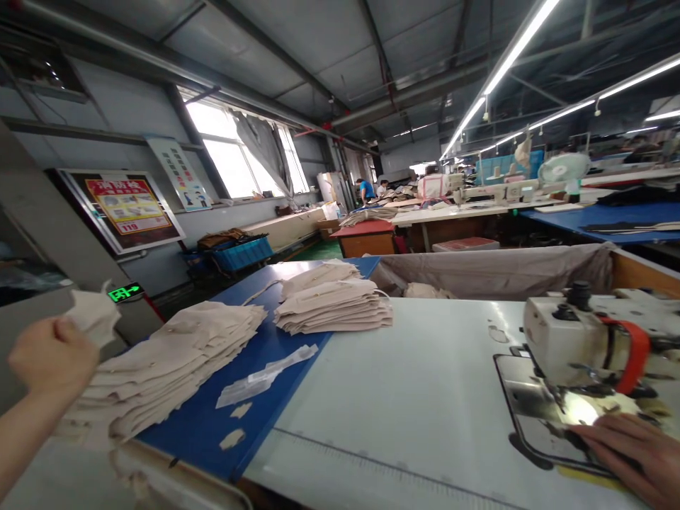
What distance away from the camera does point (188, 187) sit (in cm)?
298.1

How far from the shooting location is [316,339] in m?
0.564

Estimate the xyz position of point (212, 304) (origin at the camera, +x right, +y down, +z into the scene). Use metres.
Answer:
(-0.369, 0.192, 0.671)

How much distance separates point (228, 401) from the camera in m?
0.426

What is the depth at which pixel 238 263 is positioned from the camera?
99.78 inches

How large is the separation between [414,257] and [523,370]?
807 mm

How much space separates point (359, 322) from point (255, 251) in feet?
7.878

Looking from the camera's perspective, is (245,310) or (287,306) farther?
(245,310)

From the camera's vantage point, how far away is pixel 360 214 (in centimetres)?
259.5

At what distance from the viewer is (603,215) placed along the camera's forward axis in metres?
1.231

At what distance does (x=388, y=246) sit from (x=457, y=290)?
87.4cm

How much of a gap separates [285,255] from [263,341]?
3.373 metres

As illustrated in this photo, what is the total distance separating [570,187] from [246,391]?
2906mm

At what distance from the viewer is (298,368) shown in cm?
46.8

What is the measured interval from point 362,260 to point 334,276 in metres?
0.357

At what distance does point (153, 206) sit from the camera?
253.3 centimetres

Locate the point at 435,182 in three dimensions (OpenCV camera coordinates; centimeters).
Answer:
(121.2, -121.4, 282.3)

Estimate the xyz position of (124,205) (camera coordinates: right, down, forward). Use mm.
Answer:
(-2159, -663, 2303)

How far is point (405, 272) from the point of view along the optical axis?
1205 mm
